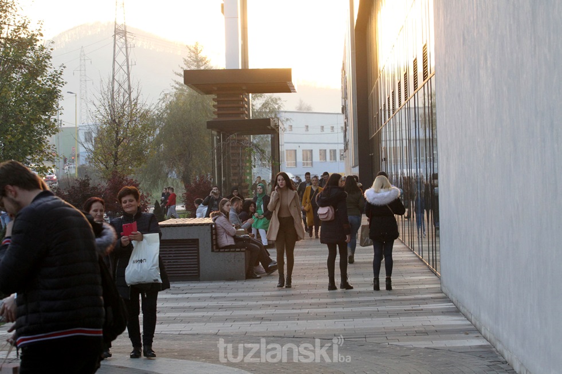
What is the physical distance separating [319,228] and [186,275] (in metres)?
13.7

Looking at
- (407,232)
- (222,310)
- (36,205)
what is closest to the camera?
(36,205)

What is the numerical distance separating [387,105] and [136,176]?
30532 millimetres

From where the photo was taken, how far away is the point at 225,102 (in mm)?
27250

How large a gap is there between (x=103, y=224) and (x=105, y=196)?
22.3 meters

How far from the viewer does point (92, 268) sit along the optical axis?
4.03 metres

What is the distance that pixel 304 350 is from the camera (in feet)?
25.9

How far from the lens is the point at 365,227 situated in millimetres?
16391

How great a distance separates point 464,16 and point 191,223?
7002 mm

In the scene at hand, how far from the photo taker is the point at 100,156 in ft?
126

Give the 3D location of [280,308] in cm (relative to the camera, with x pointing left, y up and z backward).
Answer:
(1, -168, -1065)

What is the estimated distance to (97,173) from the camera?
51.3m

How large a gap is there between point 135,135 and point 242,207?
20.1 metres

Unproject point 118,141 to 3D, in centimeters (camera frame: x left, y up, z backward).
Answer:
(787, 222, -3747)

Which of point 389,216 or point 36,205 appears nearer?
point 36,205

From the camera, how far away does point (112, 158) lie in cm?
3738

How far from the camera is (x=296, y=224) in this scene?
41.4 feet

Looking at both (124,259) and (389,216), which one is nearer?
(124,259)

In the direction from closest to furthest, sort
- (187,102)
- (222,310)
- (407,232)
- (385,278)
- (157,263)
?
(157,263) → (222,310) → (385,278) → (407,232) → (187,102)

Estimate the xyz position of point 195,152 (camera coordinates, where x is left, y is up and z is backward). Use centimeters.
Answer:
(595, 241, -5412)

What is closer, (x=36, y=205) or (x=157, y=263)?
(x=36, y=205)

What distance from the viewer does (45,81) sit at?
1302 inches

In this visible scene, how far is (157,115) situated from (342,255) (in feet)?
143
